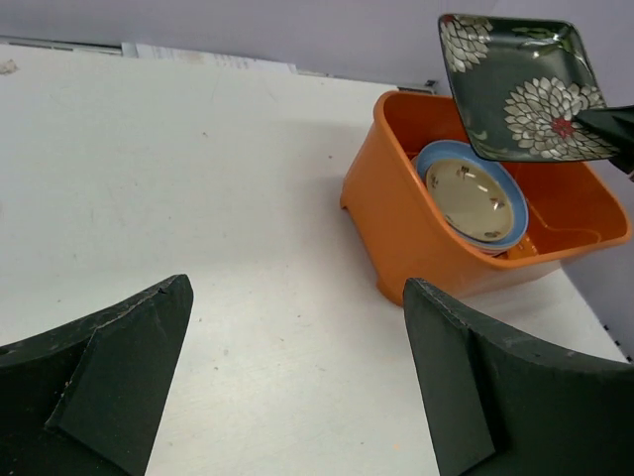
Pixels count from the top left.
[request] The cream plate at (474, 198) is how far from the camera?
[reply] Approximately 0.601 metres.
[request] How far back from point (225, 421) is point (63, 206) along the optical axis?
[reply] Approximately 0.059 metres.
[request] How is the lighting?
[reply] The scene is brightly and fairly evenly lit, with soft shadows.
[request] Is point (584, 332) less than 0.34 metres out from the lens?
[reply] No.
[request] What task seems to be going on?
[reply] Dishes seem to be being moved into or out of a container on a table.
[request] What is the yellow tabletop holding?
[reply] The tabletop is white, not yellow; it holds an orange container.
